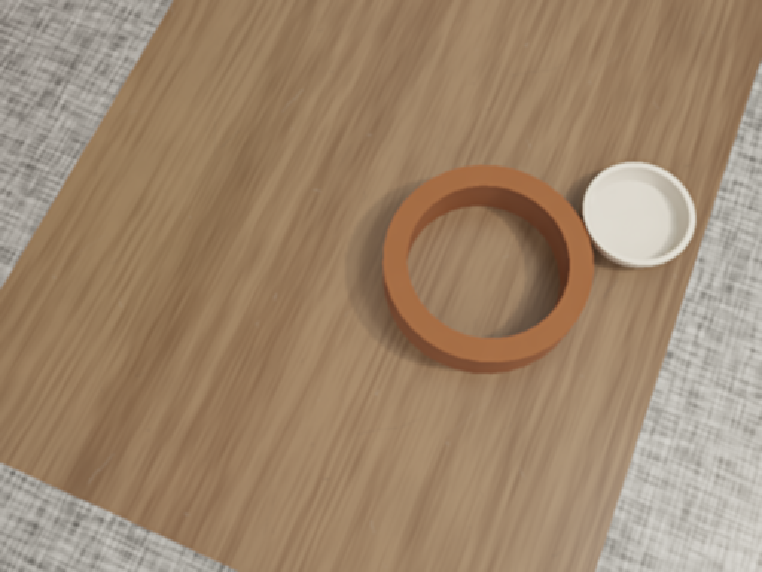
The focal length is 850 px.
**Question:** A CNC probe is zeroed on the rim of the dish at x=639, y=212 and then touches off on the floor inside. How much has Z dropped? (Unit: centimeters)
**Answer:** 1.0

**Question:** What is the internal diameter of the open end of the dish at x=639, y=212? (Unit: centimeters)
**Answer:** 4.9

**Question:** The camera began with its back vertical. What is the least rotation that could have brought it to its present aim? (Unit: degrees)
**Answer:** 71

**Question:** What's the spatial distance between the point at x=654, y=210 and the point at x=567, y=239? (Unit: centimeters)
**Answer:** 5.9

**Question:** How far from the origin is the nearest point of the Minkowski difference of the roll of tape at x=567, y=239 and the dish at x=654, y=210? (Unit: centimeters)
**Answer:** 0.6

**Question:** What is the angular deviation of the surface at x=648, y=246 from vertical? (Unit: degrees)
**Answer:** 90

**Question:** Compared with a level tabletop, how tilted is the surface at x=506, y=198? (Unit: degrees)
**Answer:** 90

